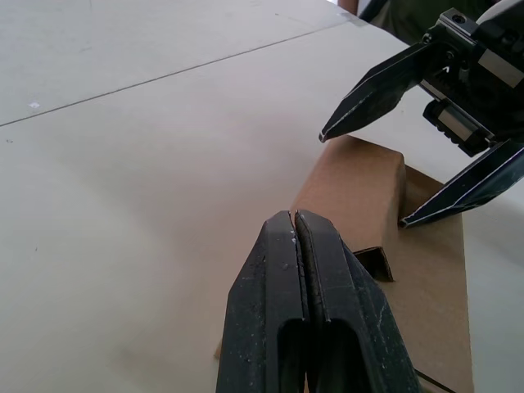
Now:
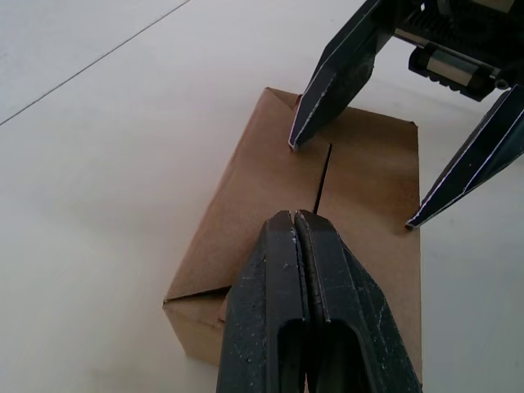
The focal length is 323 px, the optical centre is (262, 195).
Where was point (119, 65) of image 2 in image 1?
[185, 82]
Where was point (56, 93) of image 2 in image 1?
[126, 90]
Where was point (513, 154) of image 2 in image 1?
moved
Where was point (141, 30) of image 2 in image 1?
[208, 60]
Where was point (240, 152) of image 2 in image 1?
[317, 175]
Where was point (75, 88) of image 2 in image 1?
[144, 90]
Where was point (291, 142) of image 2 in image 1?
moved
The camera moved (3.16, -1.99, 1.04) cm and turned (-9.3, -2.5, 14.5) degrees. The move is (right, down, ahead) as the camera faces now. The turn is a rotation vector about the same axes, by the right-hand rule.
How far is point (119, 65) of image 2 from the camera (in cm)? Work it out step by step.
Match in image 1: (185, 82)
Lens distortion: small
Without the rotation = (185, 82) rotated by (9.3, 2.5, -14.5) degrees = (161, 45)
Shift in x = 161 - 119 = 42 px
Pixels from centre = 161 - 262 = -101 px
Depth = (focal length * move right - pixels from centre * move ahead) / shift = (323 * 3.16 - (-101) * 1.04) / 42 = (1020.68 - (-105.04)) / 42 = 1125.72 / 42 = 26.8 cm
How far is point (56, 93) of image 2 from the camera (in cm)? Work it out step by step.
Match in image 1: (126, 90)
Lens distortion: small
Without the rotation = (126, 90) rotated by (9.3, 2.5, -14.5) degrees = (105, 70)
Shift in x = 105 - 56 = 49 px
Pixels from centre = 105 - 262 = -157 px
Depth = (focal length * move right - pixels from centre * move ahead) / shift = (323 * 3.16 - (-157) * 1.04) / 49 = (1020.68 - (-163.28)) / 49 = 1183.96 / 49 = 24.2 cm
